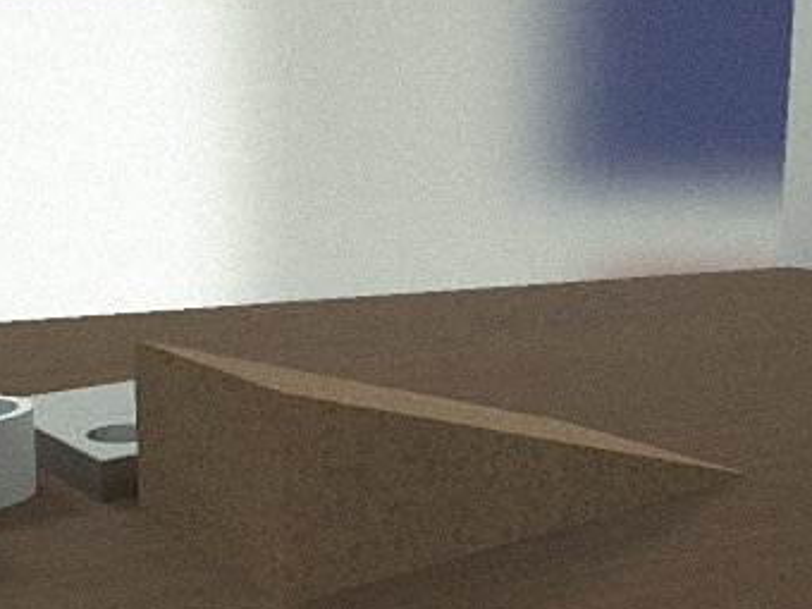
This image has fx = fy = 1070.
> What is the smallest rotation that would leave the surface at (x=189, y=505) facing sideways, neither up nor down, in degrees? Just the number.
0
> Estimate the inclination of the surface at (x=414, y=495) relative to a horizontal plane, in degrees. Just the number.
90
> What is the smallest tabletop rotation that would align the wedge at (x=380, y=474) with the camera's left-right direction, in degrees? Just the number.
37
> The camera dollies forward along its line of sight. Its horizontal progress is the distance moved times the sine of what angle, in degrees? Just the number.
82
